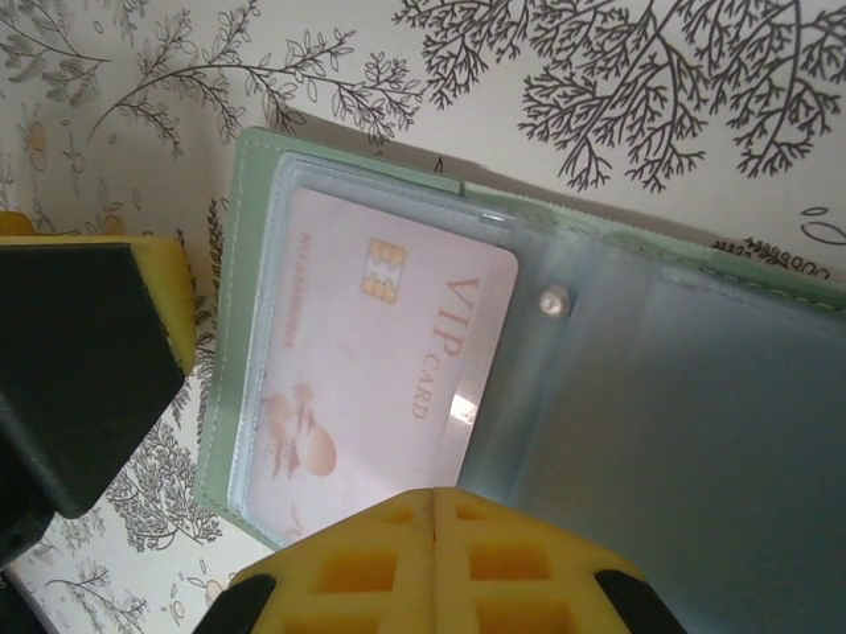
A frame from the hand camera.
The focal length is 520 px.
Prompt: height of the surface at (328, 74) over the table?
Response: Approximately 0.0 inches

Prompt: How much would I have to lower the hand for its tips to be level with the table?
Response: Approximately 0.7 inches

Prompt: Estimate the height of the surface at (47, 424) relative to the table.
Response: Approximately 1.9 inches

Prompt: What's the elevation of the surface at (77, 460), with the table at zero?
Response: Approximately 1.7 inches

